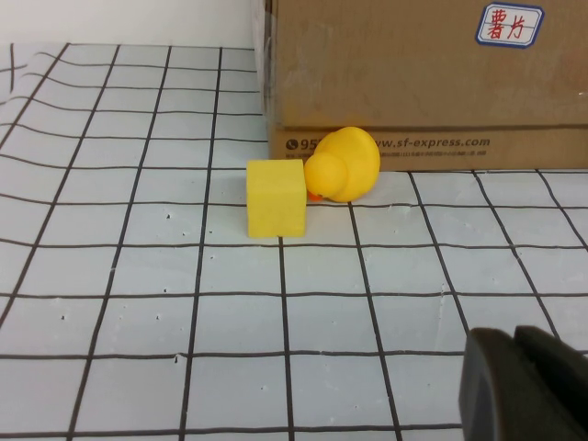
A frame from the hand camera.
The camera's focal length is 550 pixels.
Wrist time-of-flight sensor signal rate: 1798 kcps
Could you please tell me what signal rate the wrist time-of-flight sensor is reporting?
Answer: The wrist time-of-flight sensor is reporting a signal rate of 1798 kcps.
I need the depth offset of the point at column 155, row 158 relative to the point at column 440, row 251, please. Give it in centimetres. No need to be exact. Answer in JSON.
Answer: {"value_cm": 7}
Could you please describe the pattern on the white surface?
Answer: Grid of black lines
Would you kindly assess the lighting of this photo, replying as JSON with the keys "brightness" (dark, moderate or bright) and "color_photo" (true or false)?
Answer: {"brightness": "bright", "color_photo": true}
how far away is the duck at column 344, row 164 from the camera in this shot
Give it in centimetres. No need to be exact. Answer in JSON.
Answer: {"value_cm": 37}
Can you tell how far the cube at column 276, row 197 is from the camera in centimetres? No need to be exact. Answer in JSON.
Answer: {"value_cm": 34}
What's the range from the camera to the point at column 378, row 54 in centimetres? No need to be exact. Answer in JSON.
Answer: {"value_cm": 35}
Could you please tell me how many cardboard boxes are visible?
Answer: There is one cardboard box visible.
